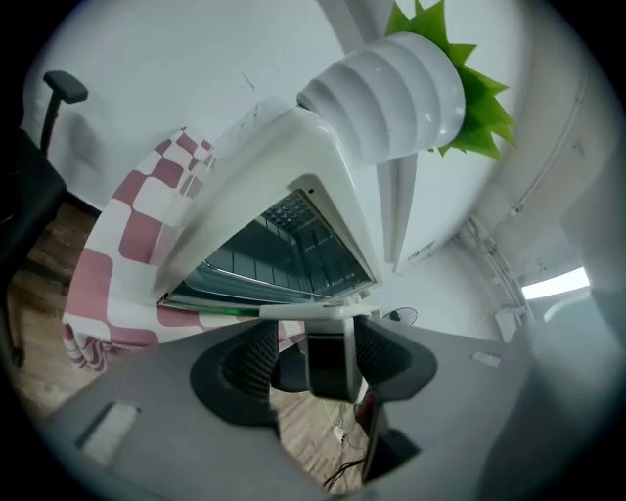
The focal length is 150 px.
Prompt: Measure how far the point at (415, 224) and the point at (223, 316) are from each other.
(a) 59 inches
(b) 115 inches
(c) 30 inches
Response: a

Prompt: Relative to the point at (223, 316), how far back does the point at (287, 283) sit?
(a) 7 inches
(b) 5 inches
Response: b

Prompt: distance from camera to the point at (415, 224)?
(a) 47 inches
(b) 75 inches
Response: a

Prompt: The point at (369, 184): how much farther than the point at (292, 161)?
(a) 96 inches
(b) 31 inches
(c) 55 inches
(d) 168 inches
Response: b

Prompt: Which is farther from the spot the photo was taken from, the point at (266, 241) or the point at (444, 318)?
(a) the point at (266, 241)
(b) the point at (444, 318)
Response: b

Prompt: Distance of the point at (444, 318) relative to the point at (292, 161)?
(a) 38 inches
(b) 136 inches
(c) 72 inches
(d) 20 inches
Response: b

